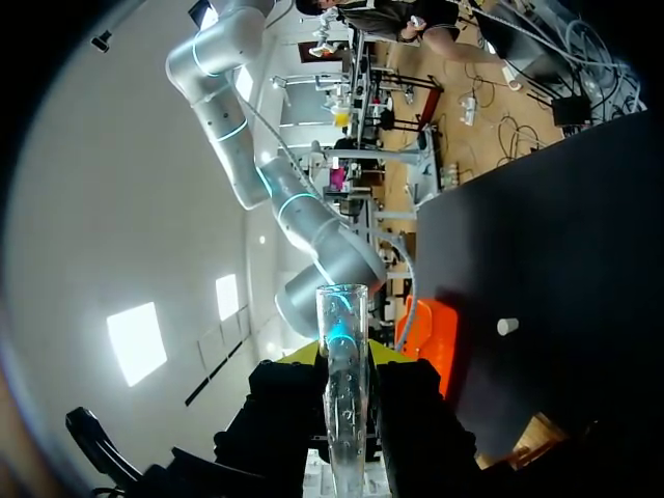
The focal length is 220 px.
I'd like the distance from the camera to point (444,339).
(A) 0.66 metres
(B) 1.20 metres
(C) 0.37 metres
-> C
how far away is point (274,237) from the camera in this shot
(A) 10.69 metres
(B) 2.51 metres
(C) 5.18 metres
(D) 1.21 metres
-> C
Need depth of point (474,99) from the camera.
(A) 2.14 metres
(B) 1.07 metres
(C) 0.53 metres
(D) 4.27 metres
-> B
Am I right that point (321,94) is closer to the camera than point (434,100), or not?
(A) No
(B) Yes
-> A
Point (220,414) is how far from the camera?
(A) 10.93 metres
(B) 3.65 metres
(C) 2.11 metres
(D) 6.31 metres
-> C
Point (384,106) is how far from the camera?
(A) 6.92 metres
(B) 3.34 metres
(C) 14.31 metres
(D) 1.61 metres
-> B
